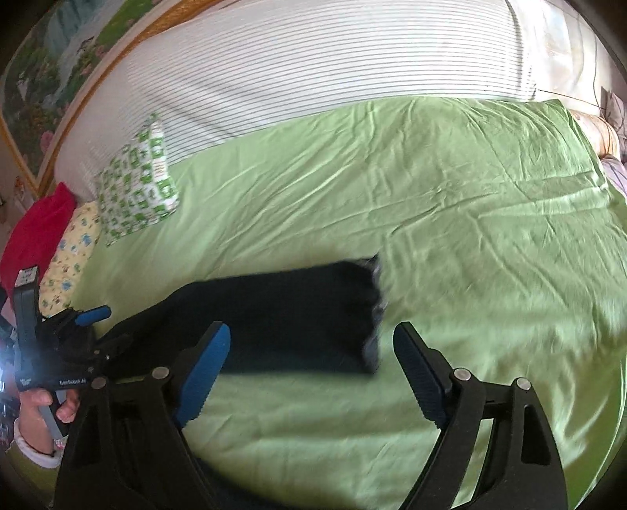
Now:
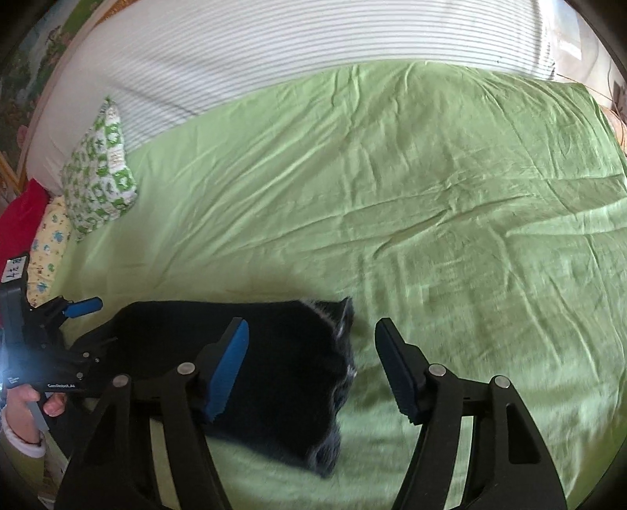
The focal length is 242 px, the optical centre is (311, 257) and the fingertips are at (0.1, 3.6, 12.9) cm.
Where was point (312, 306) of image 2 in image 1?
[354, 262]
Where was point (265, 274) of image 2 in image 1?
[315, 251]
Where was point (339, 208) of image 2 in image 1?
[365, 207]
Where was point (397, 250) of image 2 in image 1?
[406, 230]
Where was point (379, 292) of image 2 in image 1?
[396, 255]
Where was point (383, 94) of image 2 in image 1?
[392, 126]
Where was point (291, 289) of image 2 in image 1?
[336, 257]
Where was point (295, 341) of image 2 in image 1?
[344, 286]
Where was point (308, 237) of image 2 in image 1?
[345, 226]
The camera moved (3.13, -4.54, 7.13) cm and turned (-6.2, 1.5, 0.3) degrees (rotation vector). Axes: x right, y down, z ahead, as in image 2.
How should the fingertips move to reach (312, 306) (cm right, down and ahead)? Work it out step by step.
In image 1: (354, 262)
Lens distortion: small
Corrected for the turn = (354, 262) rotated by (6.2, -1.5, -0.3) degrees = (348, 236)
Shift in y = 236 − 306 = -70 px
Pixels from centre = 236 − 257 = -21 px
Depth = (focal length × move down − pixels from centre × move ahead) ÷ shift = (242 × (-4.54) − (-21) × 7.13) ÷ (-70) = (-1098.68 − (-149.73)) ÷ (-70) = -948.95 ÷ (-70) = 13.6 cm
Right of the camera = (x − centre x) × depth ÷ focal length = (312 − 311) × 13.6 ÷ 242 = 0.1 cm
Down from the camera = (y − centre y) × depth ÷ focal length = (306 − 257) × 13.6 ÷ 242 = 2.8 cm
From the fingertips = (right, down, depth) − fingertips = (0.1, 2.8, 13.6) − (0.1, 3.6, 12.9) = (0.0, -0.8, 0.7) cm
Between the fingers? maybe
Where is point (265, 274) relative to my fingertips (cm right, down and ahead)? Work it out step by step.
In image 1: (315, 251)
Lens distortion: small
Corrected for the turn = (315, 251) rotated by (6.2, -1.5, -0.3) degrees = (309, 225)
Shift in y = 225 − 274 = -49 px
Pixels from centre = 225 − 257 = -32 px
Depth = (focal length × move down − pixels from centre × move ahead) ÷ shift = (242 × (-4.54) − (-32) × 7.13) ÷ (-49) = (-1098.68 − (-228.16)) ÷ (-49) = -870.52 ÷ (-49) = 17.8 cm
Right of the camera = (x − centre x) × depth ÷ focal length = (265 − 311) × 17.8 ÷ 242 = -3.4 cm
Down from the camera = (y − centre y) × depth ÷ focal length = (274 − 257) × 17.8 ÷ 242 = 1.3 cm
From the fingertips = (right, down, depth) − fingertips = (-3.4, 1.3, 17.8) − (0.1, 3.6, 12.9) = (-3.5, -2.3, 4.9) cm
Between the fingers? no
